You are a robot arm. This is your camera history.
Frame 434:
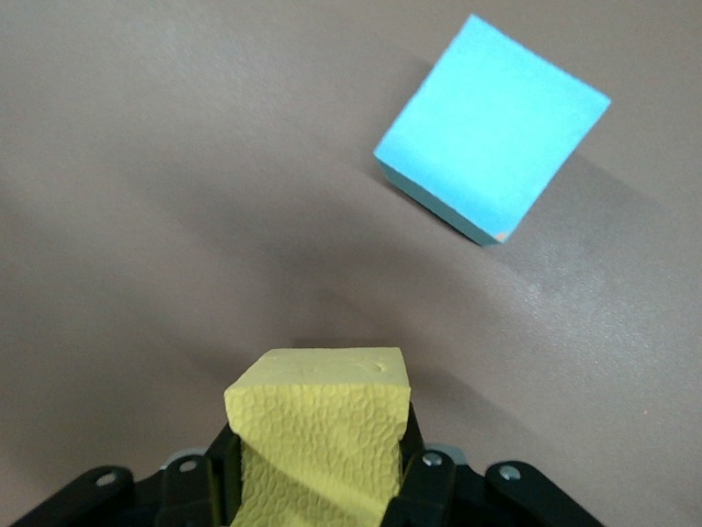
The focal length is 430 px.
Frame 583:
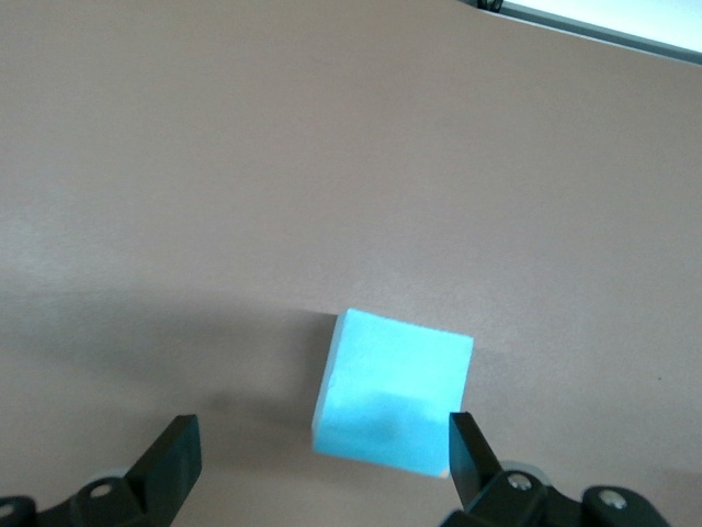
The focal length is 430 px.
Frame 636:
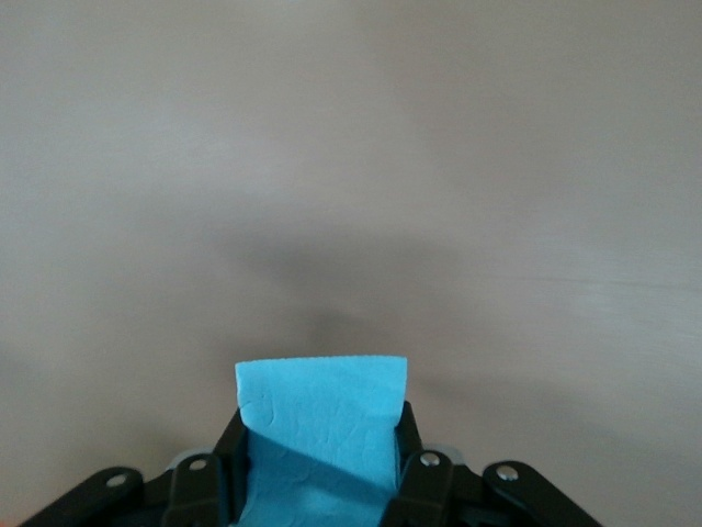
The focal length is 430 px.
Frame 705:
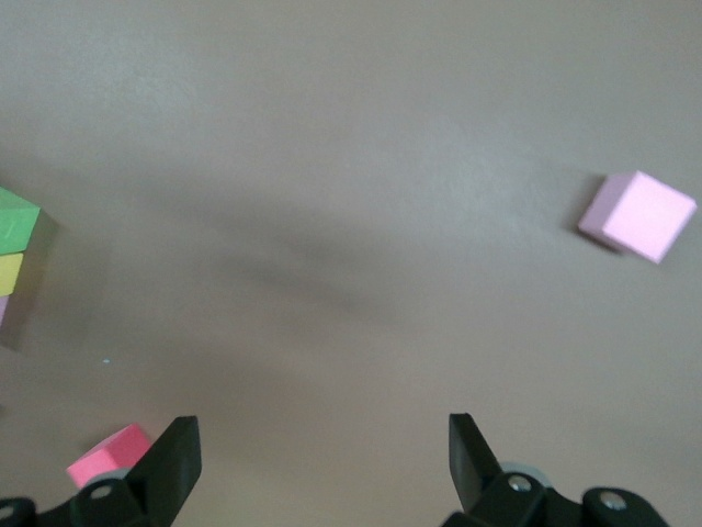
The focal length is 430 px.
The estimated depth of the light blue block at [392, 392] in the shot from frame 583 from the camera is 18.5cm.
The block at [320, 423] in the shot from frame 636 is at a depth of 13.6cm.
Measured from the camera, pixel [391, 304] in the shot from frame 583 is 24.8cm away.
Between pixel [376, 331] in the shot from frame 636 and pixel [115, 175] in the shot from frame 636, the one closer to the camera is pixel [376, 331] in the shot from frame 636.
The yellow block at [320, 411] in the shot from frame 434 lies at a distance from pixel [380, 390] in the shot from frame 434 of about 1.9cm.
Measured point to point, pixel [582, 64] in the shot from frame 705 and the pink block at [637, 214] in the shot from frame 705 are 16.5cm apart.
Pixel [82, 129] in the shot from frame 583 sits 25.2cm from the camera.
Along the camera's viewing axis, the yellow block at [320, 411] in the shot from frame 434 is 12.7cm out.
